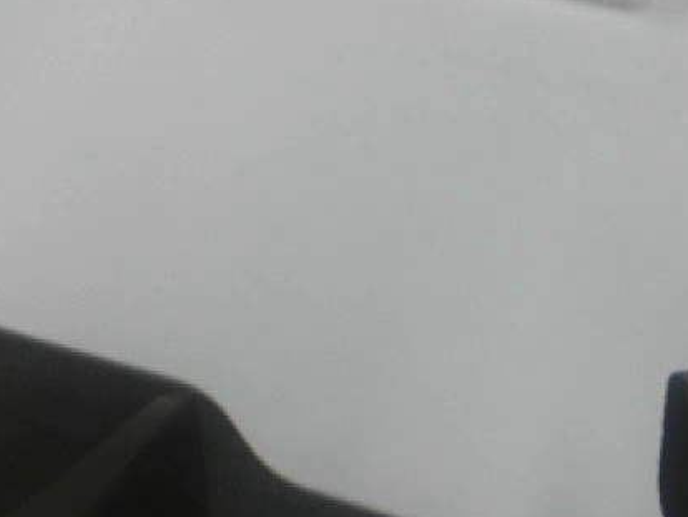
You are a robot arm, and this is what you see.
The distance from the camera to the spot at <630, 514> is 300 mm.
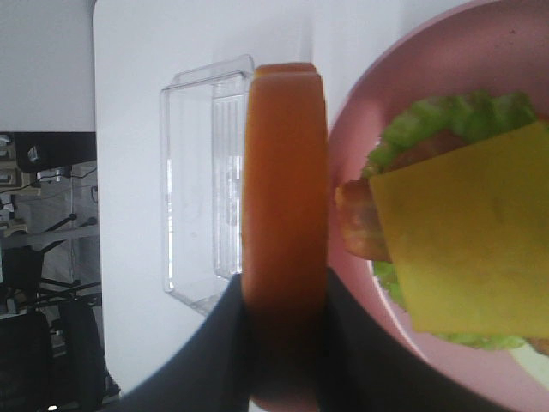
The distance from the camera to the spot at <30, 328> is 2043 mm.
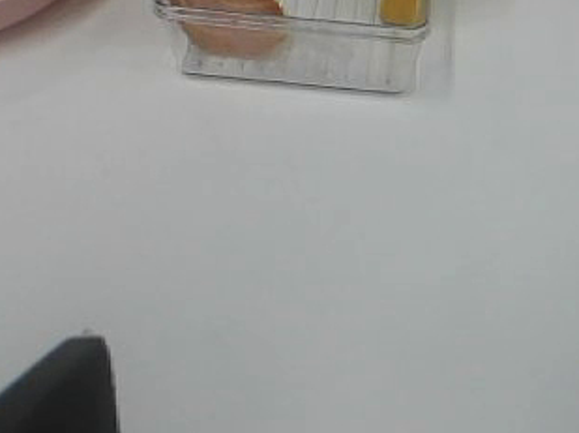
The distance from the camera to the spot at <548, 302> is 393 mm.
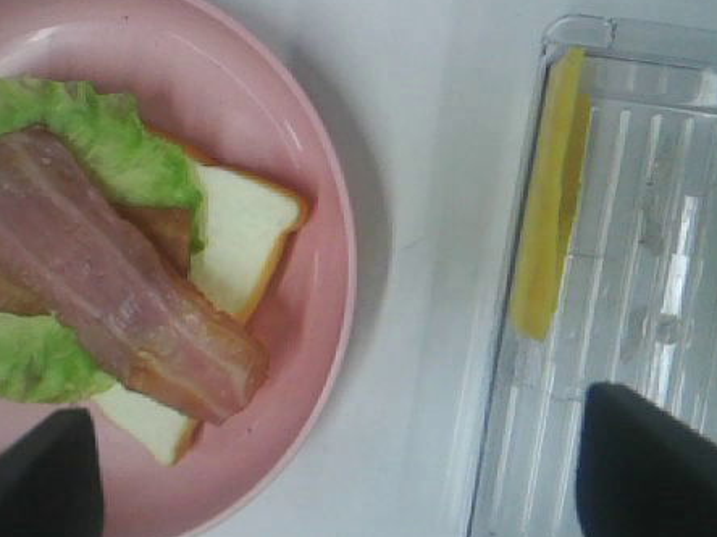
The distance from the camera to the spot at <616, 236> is 294 mm.
